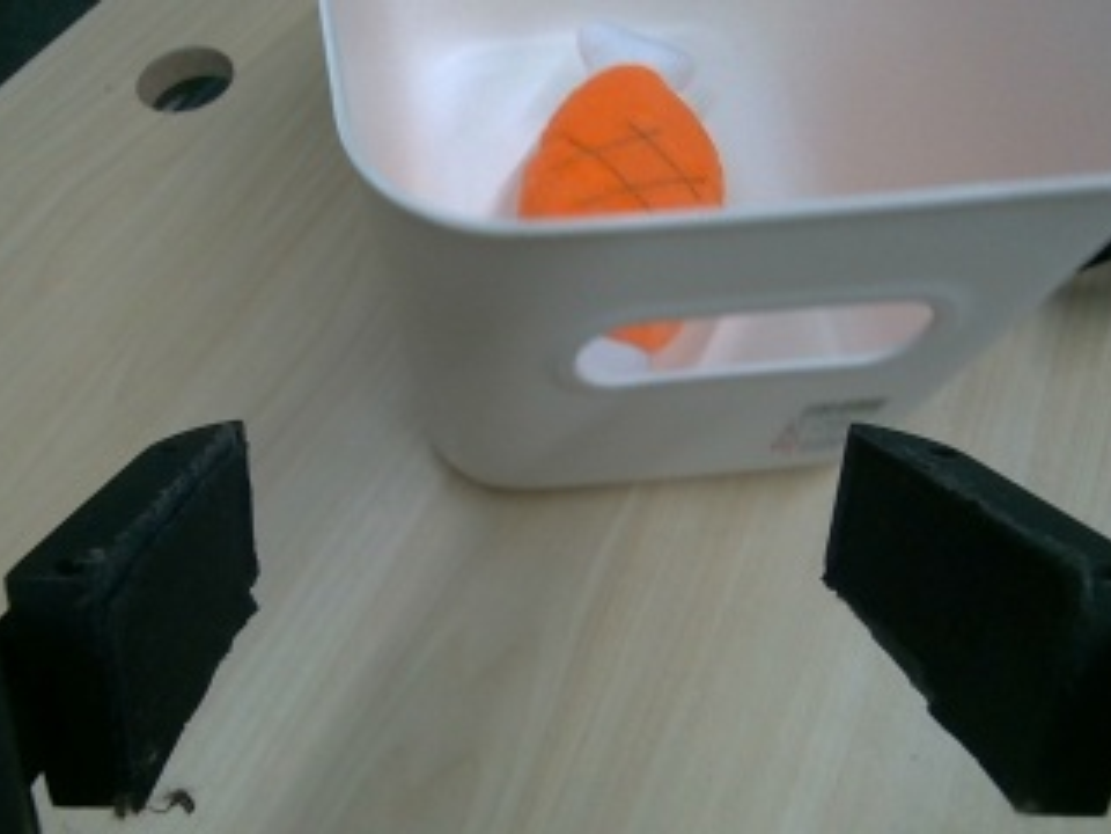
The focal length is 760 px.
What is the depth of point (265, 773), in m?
0.23
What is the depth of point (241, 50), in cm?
38.9
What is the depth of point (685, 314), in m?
0.17
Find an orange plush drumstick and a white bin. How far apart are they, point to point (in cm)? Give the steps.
Orange plush drumstick: at (626, 158), depth ≈ 26.4 cm
White bin: at (953, 137), depth ≈ 23.9 cm
Difference in the image plane ≈ 10.0 cm
Depth difference = 26.4 - 23.9 = 2.5 cm
Total distance = √(difference in the image plane² + depth difference²) = √(10.0² + 2.5²) = 10.3 cm
